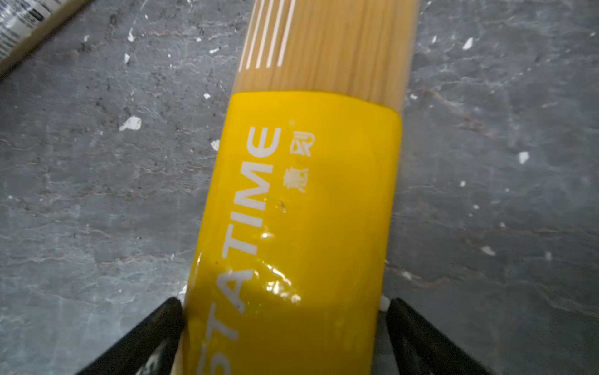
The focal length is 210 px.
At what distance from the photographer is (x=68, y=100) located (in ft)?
0.41

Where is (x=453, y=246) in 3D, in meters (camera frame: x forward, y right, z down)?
(0.102, 0.082, 0.027)

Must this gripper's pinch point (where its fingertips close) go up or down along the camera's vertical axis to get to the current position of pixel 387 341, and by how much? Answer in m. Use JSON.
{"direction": "down", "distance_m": 0.018}

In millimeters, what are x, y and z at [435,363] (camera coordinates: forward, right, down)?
(66, 47, 52)

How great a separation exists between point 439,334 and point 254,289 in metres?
0.06

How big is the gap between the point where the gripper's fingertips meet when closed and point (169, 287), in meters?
0.06

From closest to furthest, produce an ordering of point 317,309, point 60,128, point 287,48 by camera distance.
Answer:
point 317,309 → point 287,48 → point 60,128

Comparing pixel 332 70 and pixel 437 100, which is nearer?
pixel 332 70

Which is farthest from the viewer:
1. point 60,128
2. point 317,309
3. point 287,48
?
point 60,128

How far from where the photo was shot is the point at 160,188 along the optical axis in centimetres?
11.5

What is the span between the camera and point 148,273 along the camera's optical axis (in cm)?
11.0

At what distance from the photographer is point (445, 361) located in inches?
2.42

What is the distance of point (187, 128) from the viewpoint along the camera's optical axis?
0.12m

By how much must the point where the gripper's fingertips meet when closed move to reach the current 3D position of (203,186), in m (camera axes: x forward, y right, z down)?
(0.019, -0.043, -0.051)

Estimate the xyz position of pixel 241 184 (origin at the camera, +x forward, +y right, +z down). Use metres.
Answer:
(0.087, -0.019, -0.001)

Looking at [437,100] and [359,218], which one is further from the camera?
[437,100]

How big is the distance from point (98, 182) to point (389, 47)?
161 millimetres

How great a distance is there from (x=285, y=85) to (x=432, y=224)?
0.10 m

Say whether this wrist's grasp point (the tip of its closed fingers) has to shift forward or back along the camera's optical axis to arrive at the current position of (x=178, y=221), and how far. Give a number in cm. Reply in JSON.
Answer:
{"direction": "forward", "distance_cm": 1.7}

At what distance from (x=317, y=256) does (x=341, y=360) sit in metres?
0.04

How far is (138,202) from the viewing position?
0.375 ft

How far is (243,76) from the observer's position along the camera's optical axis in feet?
0.33

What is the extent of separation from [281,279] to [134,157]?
10.4 cm

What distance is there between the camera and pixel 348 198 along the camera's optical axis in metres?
0.08

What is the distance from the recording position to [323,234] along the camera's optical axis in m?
0.08
